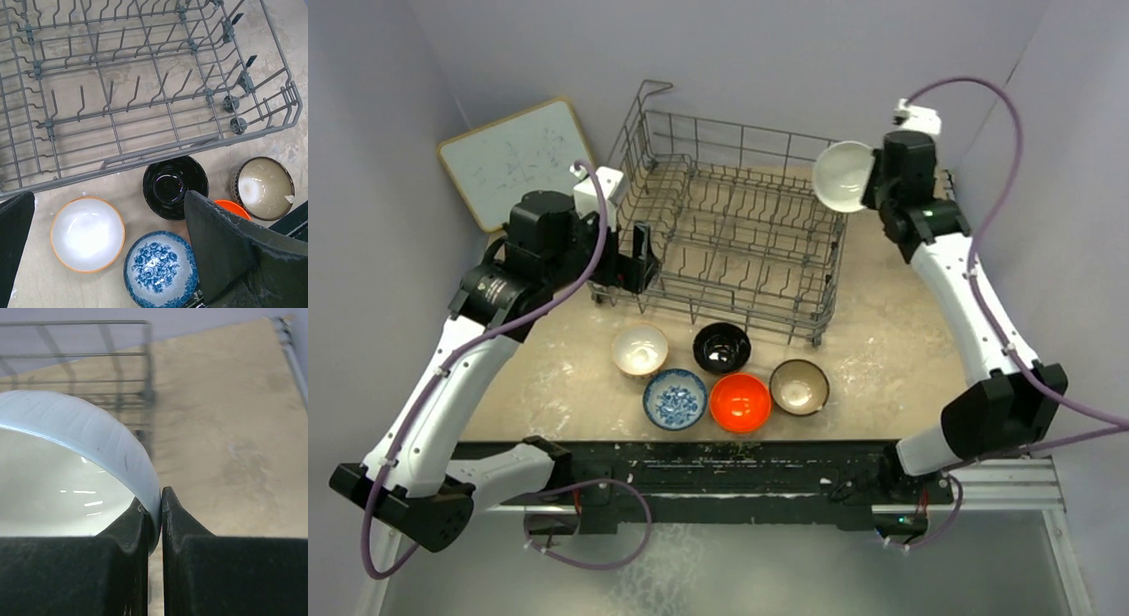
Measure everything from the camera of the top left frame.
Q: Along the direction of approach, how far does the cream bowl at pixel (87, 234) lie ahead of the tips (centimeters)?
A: 10.5 centimeters.
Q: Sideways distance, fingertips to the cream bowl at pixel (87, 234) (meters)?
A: Left 0.051 meters.
